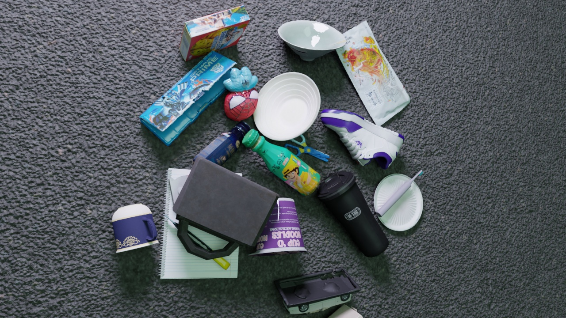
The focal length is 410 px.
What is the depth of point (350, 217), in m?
0.97
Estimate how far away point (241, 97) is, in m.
0.93
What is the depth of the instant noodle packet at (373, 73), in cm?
112.1
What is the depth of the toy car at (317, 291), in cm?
97.5
